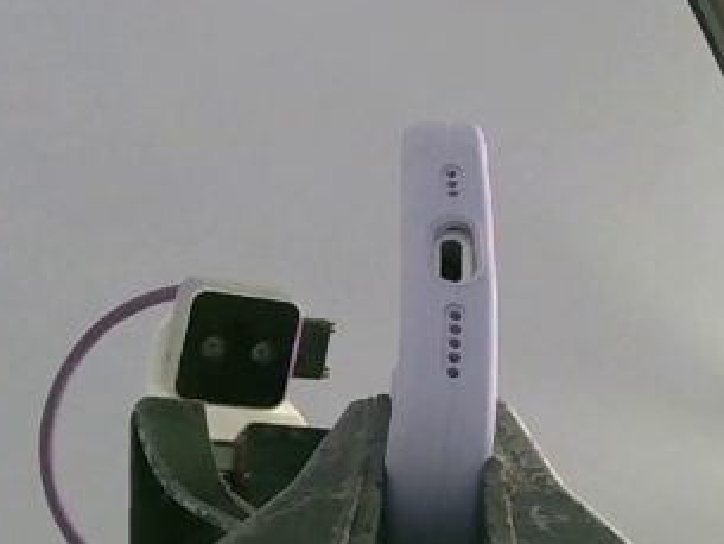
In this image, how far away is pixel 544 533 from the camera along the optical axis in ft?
0.296

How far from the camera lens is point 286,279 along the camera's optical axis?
85.0cm

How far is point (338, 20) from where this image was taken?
2.782 feet

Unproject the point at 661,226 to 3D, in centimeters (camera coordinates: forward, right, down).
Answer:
(91.6, 27.5, -4.1)

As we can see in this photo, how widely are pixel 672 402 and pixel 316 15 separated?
47.1cm

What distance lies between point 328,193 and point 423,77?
12.8 cm

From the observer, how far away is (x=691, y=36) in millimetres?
914

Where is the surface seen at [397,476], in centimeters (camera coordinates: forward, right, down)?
(11.3, 0.4, 2.3)

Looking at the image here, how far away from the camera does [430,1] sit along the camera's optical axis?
862 millimetres

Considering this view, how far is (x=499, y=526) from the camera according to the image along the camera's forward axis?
9.3 centimetres

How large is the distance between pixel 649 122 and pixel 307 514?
869 mm

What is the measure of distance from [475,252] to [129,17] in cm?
74.1

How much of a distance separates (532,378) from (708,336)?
0.587ft

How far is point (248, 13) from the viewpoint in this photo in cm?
83.3

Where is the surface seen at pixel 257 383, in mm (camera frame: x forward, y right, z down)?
(377, -37, 41)

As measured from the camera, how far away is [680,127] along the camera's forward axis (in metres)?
0.915

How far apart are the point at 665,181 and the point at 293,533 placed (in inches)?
34.52

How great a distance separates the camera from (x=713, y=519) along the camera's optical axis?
37.16 inches
